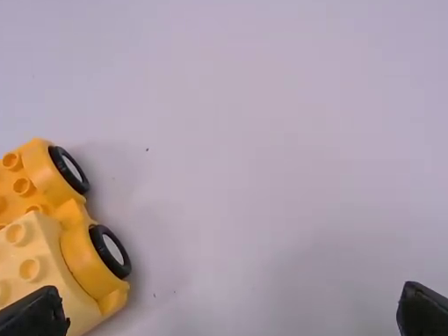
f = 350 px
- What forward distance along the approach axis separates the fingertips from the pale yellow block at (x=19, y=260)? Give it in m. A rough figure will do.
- 0.03 m
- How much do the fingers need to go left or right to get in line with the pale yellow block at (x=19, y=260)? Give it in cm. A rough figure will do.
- 8 cm left
